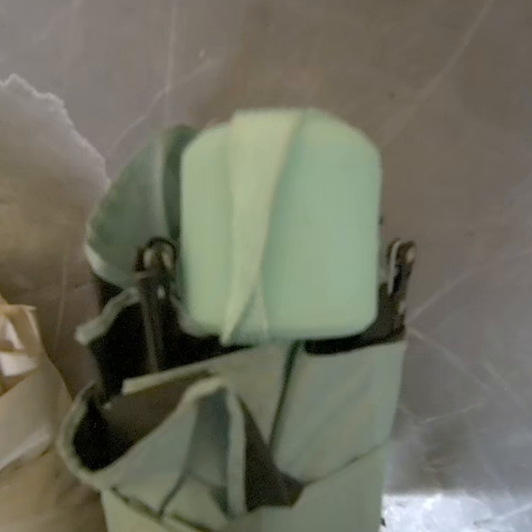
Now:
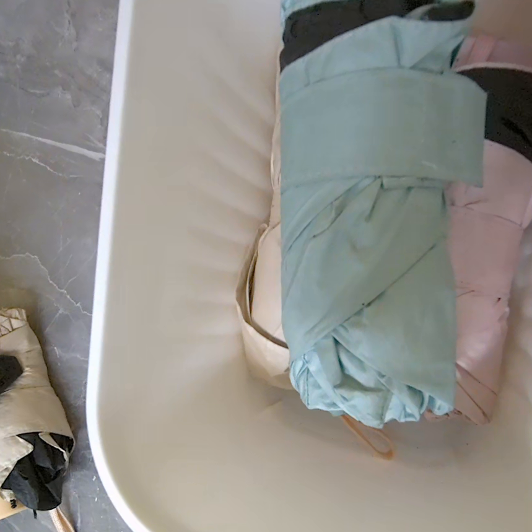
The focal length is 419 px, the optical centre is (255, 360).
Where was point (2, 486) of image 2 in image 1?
out of view
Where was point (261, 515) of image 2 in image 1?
out of view
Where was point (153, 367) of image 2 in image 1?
out of view
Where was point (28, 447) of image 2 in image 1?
out of view
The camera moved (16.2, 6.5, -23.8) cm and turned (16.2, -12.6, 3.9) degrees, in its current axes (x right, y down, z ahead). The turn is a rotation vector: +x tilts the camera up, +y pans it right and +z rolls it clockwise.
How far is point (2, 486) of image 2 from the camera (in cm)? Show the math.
Same point in image 1: out of view, so can't triangulate
Estimated depth ≈ 32.0 cm
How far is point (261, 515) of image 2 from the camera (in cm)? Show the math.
Same point in image 1: out of view, so can't triangulate
Estimated depth ≈ 17.0 cm
